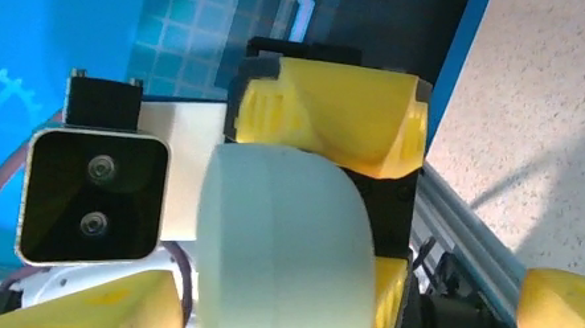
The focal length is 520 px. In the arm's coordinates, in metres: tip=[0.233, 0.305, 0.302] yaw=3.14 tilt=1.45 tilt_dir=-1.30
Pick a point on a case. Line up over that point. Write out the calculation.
Case: pixel (286, 270)
Spot straight below the gripper: (348, 295)
Error right in the picture ≈ 0.014 m (measured parallel to the ground, though from here the point appears left of the landing spot)
Error up in the picture ≈ -0.006 m (measured parallel to the ground, though from here the point appears above the landing spot)
Picture right, in the arm's axes = (cos(yaw), sin(yaw)) = (cos(3.14), sin(3.14)) = (-1.000, 0.002)
Picture up, in the arm's axes = (-sin(yaw), cos(yaw)) = (-0.002, -1.000)
Move = error right × picture right + error up × picture up = 0.014 × (-1.000, 0.002) + (-0.006) × (-0.002, -1.000) = (-0.014, 0.006) m
Goal = tip + move = (0.233, 0.305) + (-0.014, 0.006) = (0.219, 0.311) m
Length of the move = √((-0.014)² + 0.006²) = 0.015 m
Lined up already (within 0.02 m)? 0.015 < 0.02, so yes
